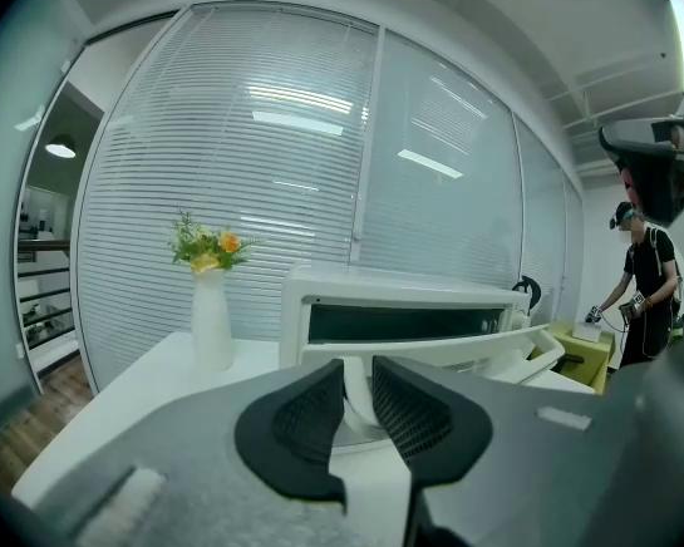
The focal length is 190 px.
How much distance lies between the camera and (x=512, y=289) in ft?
2.74

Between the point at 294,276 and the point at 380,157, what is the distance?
65.5cm

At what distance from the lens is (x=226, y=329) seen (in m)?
0.39

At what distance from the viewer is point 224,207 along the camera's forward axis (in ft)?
1.71

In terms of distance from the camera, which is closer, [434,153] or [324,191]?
[324,191]

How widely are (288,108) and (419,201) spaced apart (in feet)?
1.97

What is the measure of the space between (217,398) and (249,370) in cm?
42.4

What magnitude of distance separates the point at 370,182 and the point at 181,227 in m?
0.58

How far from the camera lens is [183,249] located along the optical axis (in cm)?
32.2

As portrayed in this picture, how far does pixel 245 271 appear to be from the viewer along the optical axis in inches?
22.07

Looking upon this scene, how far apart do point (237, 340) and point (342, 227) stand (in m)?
0.49

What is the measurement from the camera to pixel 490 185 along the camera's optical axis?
775 millimetres

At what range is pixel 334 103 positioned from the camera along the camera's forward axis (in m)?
0.56

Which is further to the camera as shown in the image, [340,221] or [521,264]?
[521,264]

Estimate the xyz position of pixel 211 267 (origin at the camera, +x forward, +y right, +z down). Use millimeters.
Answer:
(343, -263, -11)

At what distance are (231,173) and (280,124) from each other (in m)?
0.24

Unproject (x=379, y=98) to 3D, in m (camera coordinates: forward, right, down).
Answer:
(0.598, 0.145, -0.719)

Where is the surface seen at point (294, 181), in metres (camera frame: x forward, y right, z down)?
(0.570, -0.156, -0.298)

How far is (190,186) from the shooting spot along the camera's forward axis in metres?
0.48

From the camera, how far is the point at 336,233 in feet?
2.03

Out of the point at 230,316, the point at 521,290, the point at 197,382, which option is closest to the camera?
the point at 197,382

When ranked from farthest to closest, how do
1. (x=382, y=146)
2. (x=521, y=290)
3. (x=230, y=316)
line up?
(x=521, y=290)
(x=382, y=146)
(x=230, y=316)
